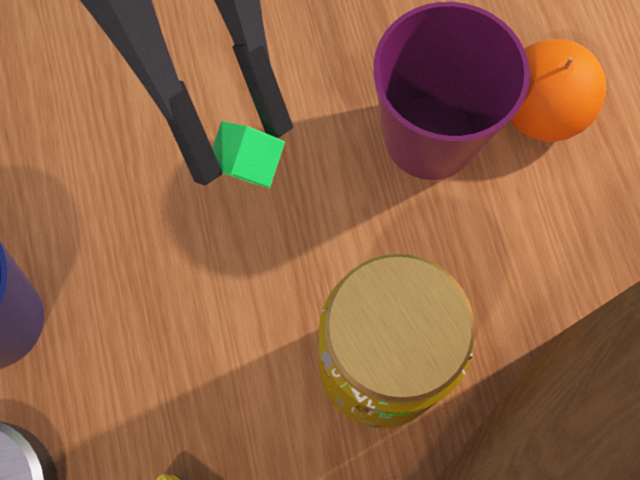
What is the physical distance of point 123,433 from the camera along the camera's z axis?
476 mm

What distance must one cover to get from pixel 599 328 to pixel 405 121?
0.503 ft

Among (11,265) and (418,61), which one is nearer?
(11,265)

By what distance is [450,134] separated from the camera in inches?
20.79

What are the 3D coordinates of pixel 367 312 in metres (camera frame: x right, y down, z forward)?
(0.022, 0.033, 0.365)

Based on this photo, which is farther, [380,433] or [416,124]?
[416,124]

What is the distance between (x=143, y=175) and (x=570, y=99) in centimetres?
27.2

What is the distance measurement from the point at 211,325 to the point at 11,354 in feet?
0.382

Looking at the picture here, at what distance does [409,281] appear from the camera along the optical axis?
1.213 ft

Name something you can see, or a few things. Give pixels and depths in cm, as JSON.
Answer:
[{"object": "cup", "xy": [446, 85], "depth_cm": 52.2}, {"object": "block", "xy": [247, 153], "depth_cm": 30.2}]

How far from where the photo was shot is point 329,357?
376 mm

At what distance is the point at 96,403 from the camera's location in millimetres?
481

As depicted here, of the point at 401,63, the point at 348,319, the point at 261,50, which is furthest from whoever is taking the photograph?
the point at 401,63

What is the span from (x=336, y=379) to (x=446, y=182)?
19.4 cm

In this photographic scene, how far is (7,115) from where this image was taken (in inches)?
21.16

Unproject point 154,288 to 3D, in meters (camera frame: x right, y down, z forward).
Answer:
(-0.103, 0.030, 0.502)

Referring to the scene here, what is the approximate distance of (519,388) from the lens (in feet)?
1.452

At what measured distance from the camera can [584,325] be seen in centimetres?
40.2
